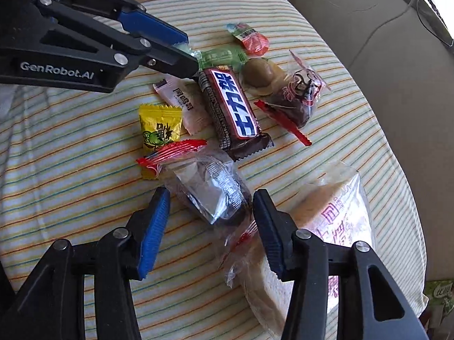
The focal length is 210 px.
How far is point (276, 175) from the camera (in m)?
0.15
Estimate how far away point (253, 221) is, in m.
0.11
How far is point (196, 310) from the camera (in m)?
0.10
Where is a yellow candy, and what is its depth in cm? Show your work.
Location: (160, 128)
Opposite edges: (160, 105), (160, 146)
Span in pixels = 146 - 105 = 41 px
Actual span: about 2.6 cm
Depth = focal length * actual span / span in pixels = 210 * 2.6 / 41 = 13.3 cm
